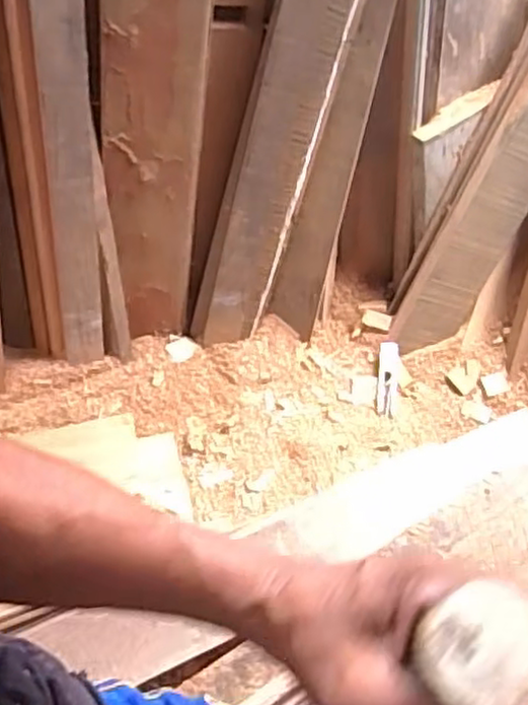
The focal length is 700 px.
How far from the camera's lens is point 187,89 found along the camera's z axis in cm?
83.9

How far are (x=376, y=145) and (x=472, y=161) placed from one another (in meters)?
0.15

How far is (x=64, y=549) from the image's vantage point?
36.3cm

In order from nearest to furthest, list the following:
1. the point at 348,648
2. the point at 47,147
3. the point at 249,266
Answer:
the point at 348,648 < the point at 47,147 < the point at 249,266

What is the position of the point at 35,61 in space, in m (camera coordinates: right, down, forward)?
(-0.242, -0.313, 0.771)

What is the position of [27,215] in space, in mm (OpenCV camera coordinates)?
(-293, -173, 907)

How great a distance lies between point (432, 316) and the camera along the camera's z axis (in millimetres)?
1161

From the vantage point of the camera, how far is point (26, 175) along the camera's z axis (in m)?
0.88

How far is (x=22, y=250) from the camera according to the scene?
3.059 feet

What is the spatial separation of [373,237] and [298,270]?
168 mm

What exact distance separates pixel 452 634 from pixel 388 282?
3.311 feet

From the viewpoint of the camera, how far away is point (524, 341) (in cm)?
120.2

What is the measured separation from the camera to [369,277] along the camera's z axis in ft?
4.06

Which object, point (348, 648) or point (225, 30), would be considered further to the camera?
point (225, 30)

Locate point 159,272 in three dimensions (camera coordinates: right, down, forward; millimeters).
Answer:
(-150, -118, 1039)

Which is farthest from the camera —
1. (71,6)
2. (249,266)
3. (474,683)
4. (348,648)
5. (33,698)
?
(249,266)

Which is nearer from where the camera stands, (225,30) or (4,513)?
(4,513)

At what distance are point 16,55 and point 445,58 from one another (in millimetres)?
555

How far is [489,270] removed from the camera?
111.9 centimetres

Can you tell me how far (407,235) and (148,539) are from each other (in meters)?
0.90

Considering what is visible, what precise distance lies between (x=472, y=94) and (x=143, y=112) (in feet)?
1.60

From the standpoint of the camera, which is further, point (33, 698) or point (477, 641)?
point (33, 698)

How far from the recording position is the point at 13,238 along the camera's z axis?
924mm
